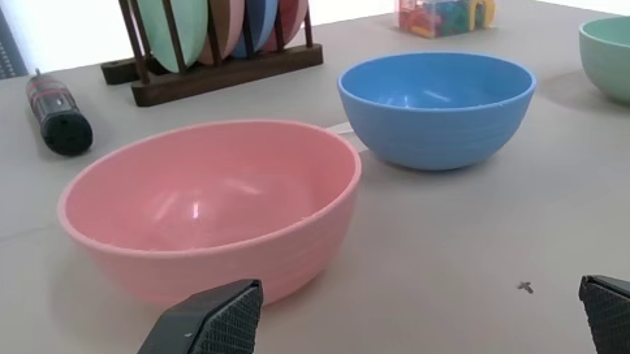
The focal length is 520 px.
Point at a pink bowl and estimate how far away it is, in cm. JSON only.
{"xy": [194, 208], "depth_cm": 31.0}
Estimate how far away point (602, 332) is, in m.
0.097
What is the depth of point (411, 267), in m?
0.276
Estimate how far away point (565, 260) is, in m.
0.274
